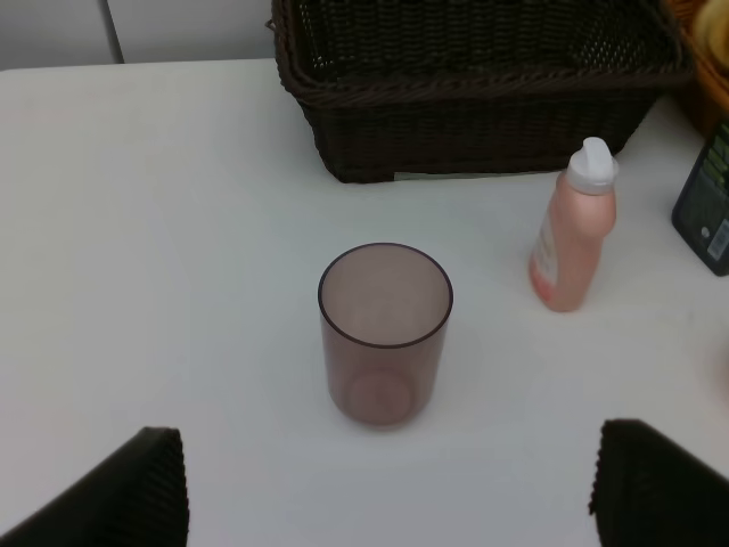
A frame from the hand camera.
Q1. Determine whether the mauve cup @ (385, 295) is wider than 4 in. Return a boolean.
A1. false

